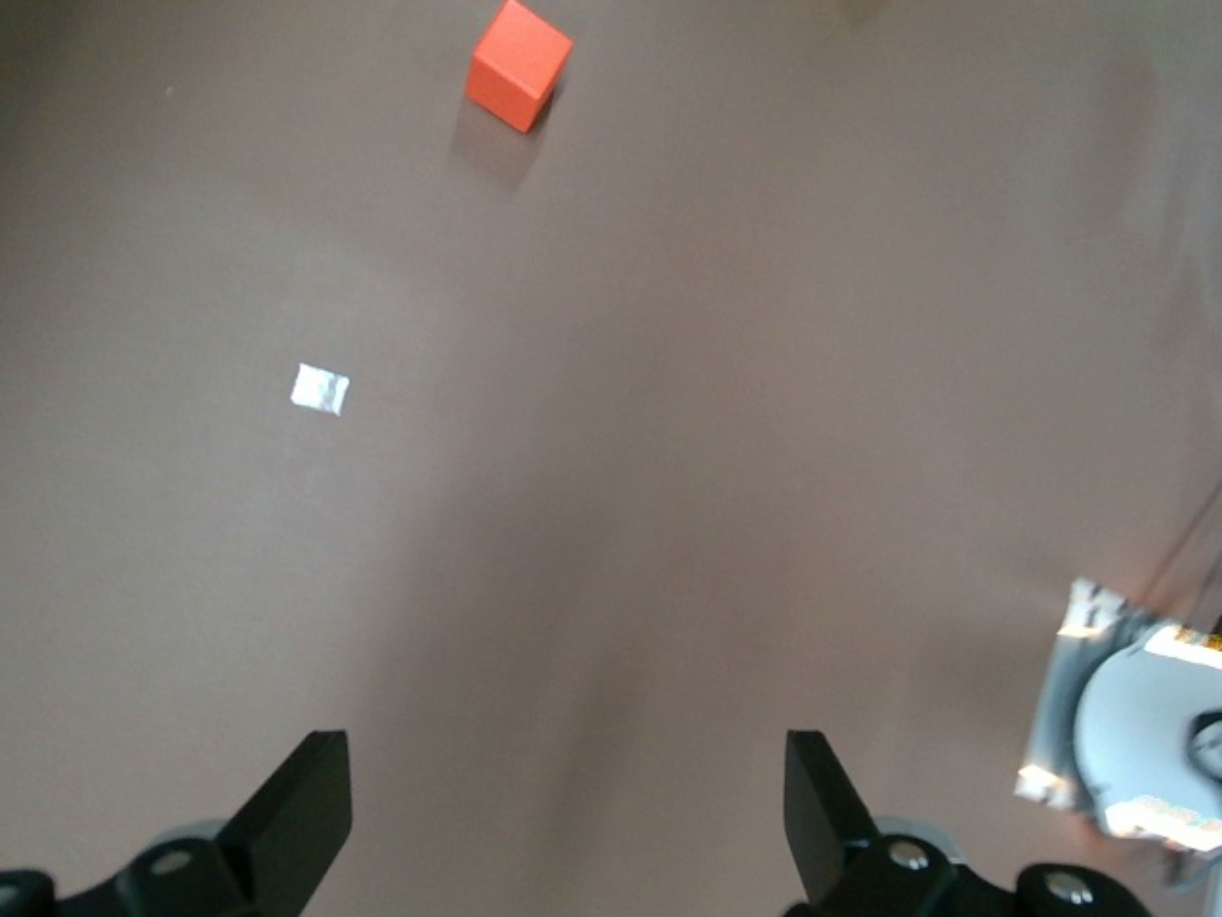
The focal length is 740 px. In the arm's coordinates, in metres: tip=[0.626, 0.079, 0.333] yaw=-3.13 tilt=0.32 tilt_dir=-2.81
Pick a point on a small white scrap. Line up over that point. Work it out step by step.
Small white scrap: pixel (317, 392)
Where the gripper would land: (449, 570)
Gap right in the image ≈ -0.079 m
Gap up in the image ≈ 0.116 m
Image right, in the arm's axes = (cos(yaw), sin(yaw)) = (cos(-3.13), sin(-3.13)) = (-1.000, -0.012)
Image up, in the arm's axes = (-sin(yaw), cos(yaw)) = (0.012, -1.000)
Move = gap right × image right + gap up × image up = -0.079 × (-1.000, -0.012) + 0.116 × (0.012, -1.000) = (0.080, -0.115) m
Target = tip + move = (0.626, 0.079) + (0.080, -0.115) = (0.706, -0.036) m
Distance to move = √(0.080² + (-0.115)²) = 0.140 m
Lined up already (within 0.02 m)? 0.140 ≥ 0.02, so no
